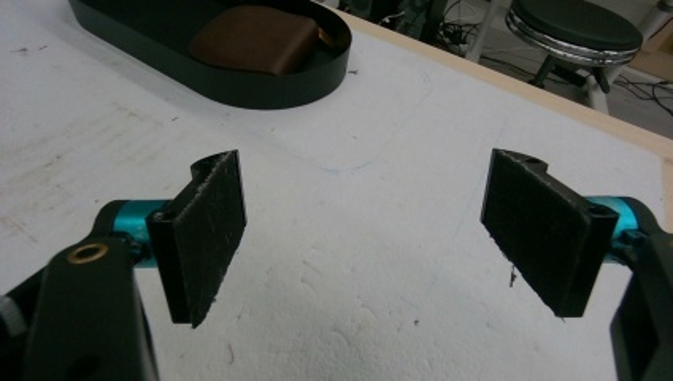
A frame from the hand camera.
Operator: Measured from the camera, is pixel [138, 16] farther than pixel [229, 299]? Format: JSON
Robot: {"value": true}
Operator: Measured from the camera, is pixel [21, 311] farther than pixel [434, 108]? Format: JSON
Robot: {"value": false}
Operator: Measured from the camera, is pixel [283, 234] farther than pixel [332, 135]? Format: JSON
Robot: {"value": false}
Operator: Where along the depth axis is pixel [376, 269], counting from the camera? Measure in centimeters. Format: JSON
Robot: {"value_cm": 18.8}
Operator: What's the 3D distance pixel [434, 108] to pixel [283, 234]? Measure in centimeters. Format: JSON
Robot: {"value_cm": 18.0}
